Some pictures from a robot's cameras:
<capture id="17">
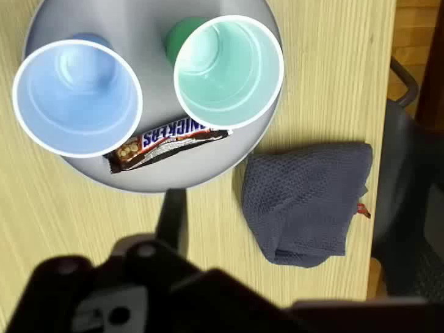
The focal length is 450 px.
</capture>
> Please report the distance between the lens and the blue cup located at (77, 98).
~42.6 cm
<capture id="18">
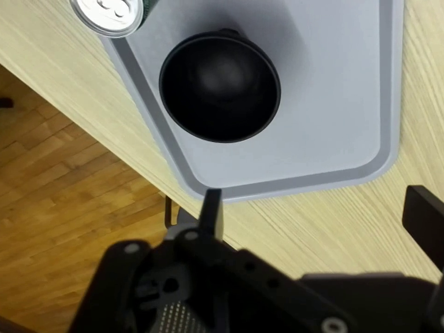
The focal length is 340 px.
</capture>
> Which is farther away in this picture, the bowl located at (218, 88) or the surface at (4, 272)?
The surface at (4, 272)
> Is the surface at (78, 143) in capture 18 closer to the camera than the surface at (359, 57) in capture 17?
No
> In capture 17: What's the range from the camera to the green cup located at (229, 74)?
~43.7 cm
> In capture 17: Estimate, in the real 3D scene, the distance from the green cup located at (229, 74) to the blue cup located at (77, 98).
~14.9 cm
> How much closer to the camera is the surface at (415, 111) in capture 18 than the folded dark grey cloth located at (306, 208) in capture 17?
15.2 cm
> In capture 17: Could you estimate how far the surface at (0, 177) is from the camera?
~46.8 cm
